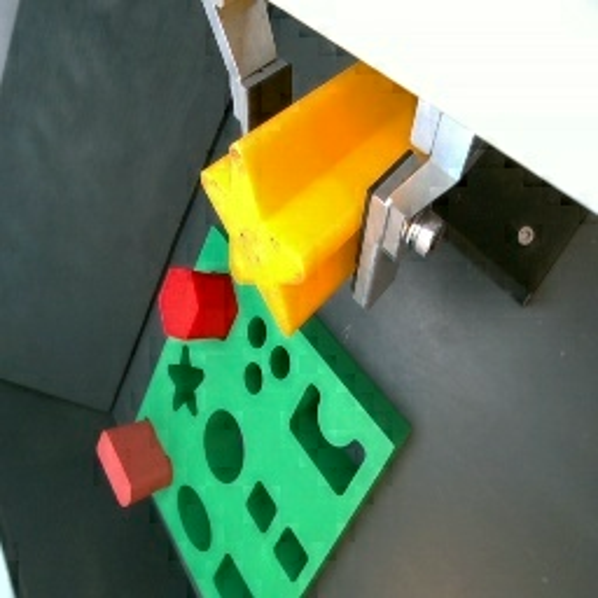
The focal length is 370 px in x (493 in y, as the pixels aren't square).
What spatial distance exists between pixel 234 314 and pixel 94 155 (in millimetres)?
225

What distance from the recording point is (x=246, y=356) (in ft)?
1.111

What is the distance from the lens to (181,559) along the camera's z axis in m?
0.456

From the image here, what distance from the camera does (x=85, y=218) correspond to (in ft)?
1.419

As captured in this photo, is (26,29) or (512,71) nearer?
(512,71)

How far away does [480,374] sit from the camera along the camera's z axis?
11.00 inches

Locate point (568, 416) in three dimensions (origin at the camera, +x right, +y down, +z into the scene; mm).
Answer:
(191, 60, 250)

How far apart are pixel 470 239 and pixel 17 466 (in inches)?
20.92

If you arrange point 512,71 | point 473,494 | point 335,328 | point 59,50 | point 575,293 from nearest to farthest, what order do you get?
point 512,71, point 575,293, point 473,494, point 335,328, point 59,50

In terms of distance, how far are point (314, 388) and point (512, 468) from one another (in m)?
0.156

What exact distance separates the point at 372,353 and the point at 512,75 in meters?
0.275

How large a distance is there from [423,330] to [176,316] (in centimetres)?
21.0

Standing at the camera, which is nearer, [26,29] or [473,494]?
[473,494]

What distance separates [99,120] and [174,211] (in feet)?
0.349

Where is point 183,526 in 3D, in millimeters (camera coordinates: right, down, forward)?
(-114, 177, 381)

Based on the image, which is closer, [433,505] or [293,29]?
[433,505]

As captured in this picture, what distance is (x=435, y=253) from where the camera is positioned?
0.299 m

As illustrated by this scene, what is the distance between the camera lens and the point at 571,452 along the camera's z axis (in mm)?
249

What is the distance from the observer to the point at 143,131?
40.9 cm

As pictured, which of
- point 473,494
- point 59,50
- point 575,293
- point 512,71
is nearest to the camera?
point 512,71

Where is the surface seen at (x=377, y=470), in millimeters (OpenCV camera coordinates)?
(63, 94, 271)

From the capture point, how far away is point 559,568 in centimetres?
25.1

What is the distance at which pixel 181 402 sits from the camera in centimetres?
39.5
